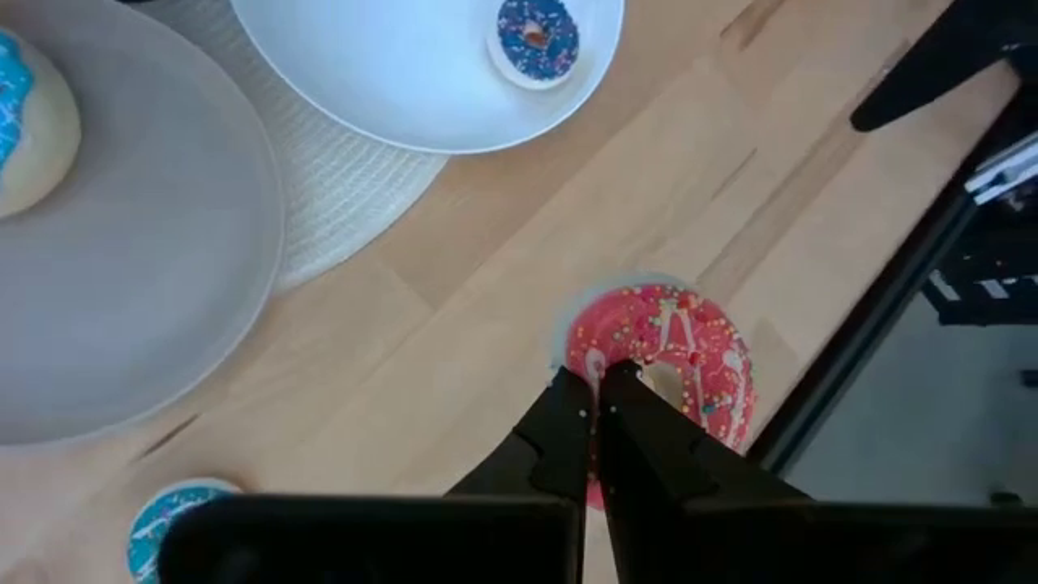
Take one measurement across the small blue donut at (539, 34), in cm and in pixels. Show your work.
Actual span: about 4.2 cm
Edges: (500, 40), (578, 40)
Span in pixels = 578 - 500 = 78 px
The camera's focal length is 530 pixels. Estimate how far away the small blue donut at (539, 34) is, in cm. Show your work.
Distance from the camera = focal length * actual span / span in pixels = 530 * 4.2 / 78 = 28.5 cm
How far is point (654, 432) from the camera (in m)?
0.074
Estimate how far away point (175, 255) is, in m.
0.234
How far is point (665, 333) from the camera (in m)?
0.103
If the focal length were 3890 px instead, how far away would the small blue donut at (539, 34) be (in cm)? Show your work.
Distance from the camera = focal length * actual span / span in pixels = 3890 * 4.2 / 78 = 209.5 cm
